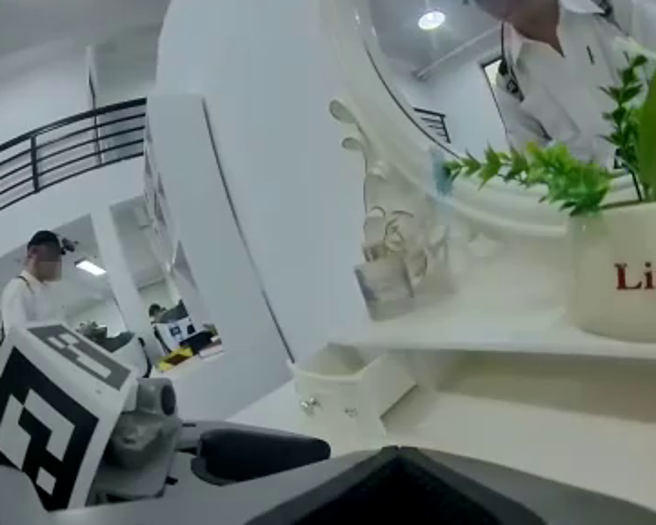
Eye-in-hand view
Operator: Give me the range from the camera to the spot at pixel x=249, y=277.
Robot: The depth is 126.1 centimeters.
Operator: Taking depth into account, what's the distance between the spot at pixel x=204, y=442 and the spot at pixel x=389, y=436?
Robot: The distance is about 17.8 centimeters.
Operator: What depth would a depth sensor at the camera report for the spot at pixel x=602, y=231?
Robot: Depth: 10.7 centimeters.
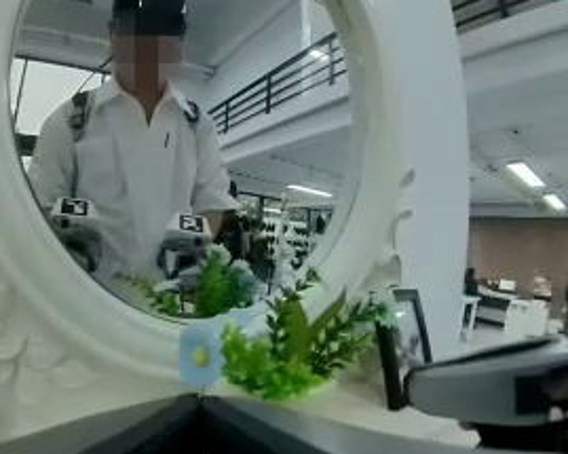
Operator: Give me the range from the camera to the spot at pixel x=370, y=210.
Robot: The depth is 46.2 centimeters.
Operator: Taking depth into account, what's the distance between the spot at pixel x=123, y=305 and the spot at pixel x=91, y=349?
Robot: The distance is about 4.8 centimeters.
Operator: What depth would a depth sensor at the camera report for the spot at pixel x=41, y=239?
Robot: Depth: 20.0 centimeters.
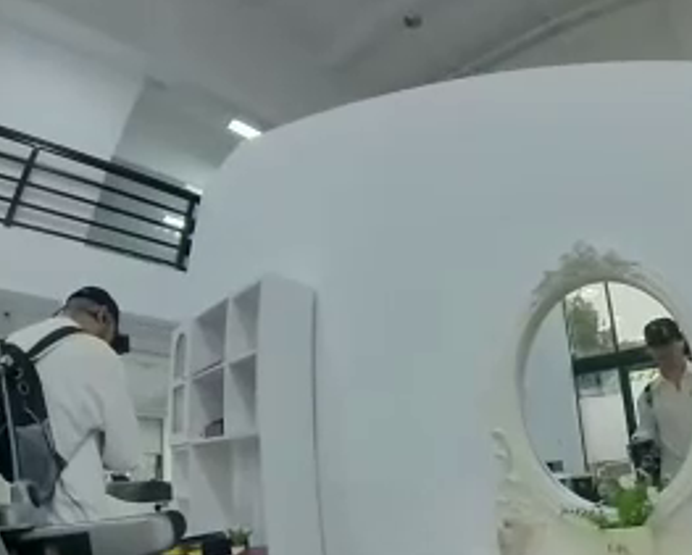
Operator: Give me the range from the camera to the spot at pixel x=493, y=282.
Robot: The depth is 118.0 centimeters.
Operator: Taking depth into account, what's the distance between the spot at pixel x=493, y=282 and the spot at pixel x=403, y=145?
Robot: The distance is about 91.2 centimeters.
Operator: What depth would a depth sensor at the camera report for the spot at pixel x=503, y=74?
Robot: Depth: 150.5 centimeters.
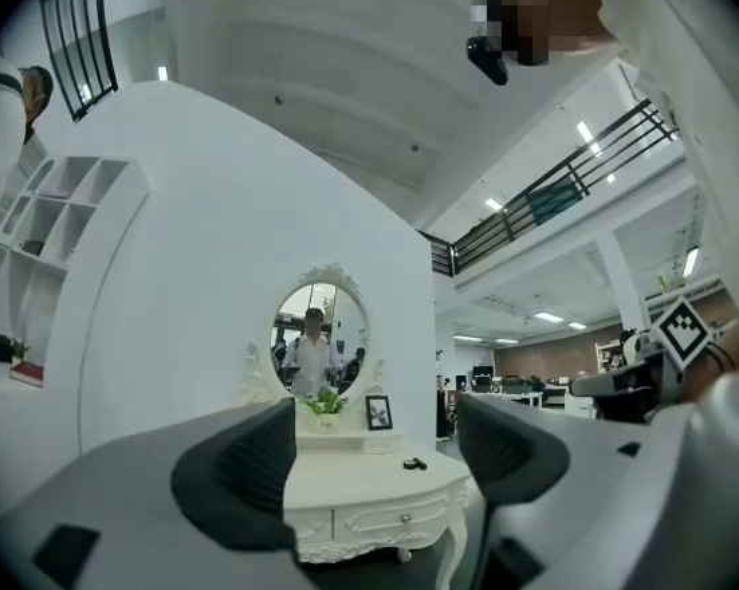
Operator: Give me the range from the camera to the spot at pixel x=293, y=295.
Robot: The depth is 97.0 centimeters.
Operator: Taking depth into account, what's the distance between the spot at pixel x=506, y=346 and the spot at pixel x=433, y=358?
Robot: The distance is about 643.8 centimeters.
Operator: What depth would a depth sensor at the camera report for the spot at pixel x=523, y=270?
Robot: Depth: 246.4 centimeters.
